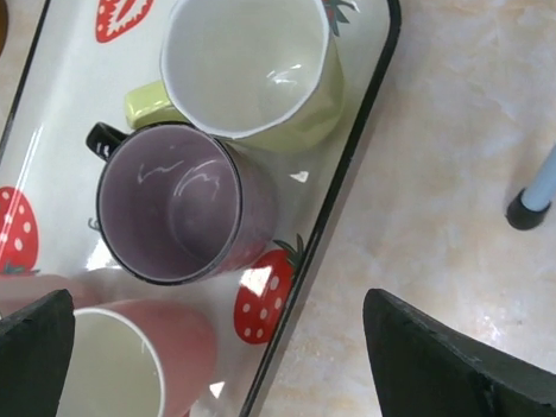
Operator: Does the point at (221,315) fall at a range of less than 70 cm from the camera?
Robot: Yes.
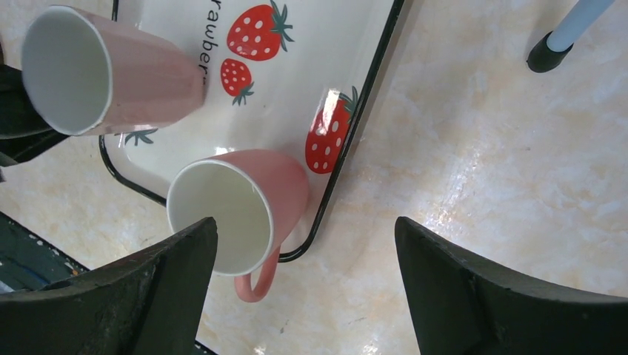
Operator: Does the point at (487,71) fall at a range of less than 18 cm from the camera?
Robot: No.
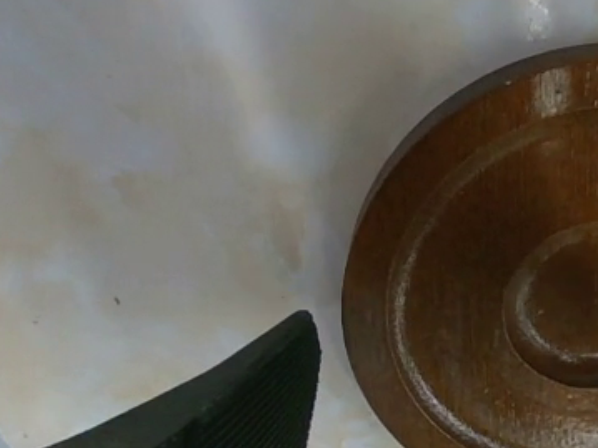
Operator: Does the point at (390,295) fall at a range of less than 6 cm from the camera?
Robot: No.
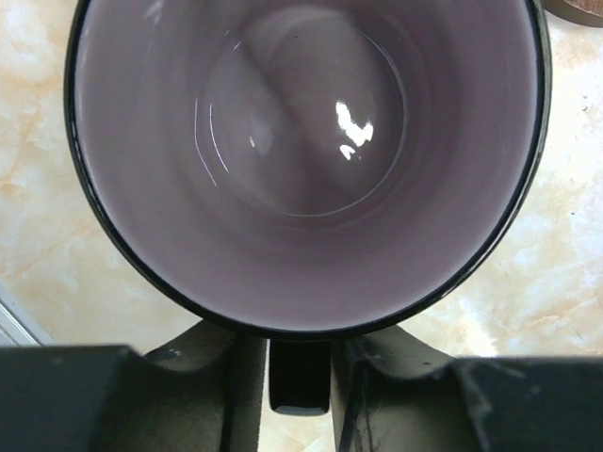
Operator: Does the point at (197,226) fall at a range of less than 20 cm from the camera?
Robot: Yes.
